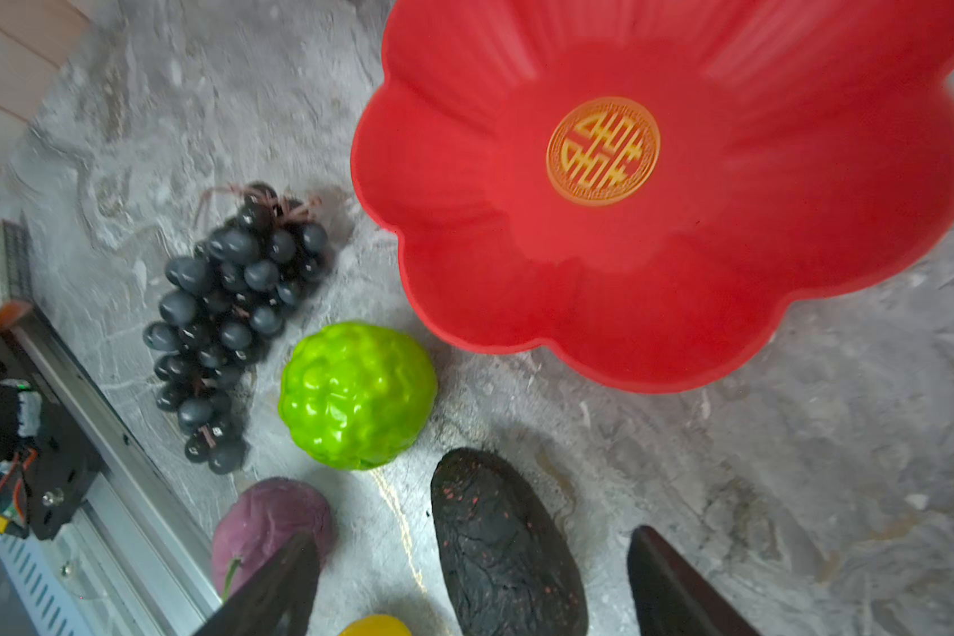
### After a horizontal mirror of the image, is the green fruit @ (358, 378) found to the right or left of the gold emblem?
right

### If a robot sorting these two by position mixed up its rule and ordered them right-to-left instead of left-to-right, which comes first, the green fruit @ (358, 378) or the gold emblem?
the gold emblem

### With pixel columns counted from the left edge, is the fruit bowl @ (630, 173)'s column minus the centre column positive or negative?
positive

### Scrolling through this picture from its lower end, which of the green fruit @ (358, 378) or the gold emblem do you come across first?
the green fruit

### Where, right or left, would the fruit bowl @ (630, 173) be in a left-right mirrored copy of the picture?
left

